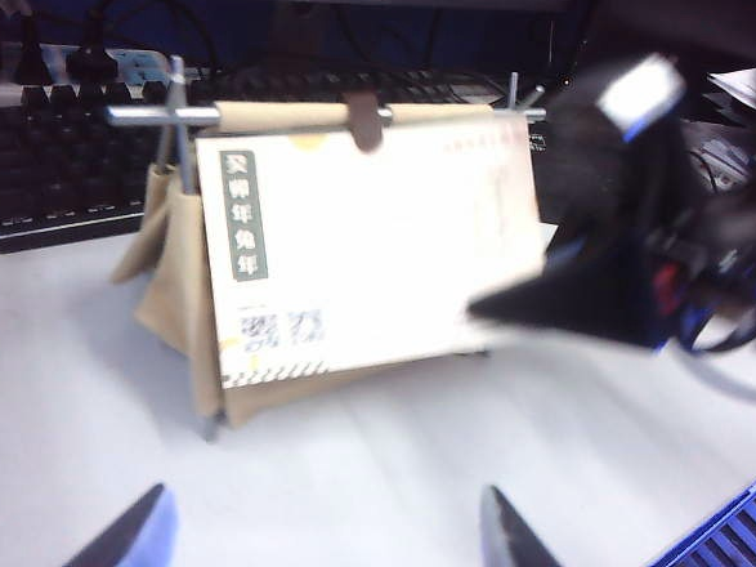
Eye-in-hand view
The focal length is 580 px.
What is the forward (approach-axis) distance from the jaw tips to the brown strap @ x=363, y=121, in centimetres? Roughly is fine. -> 19
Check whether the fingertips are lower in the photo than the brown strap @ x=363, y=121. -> yes
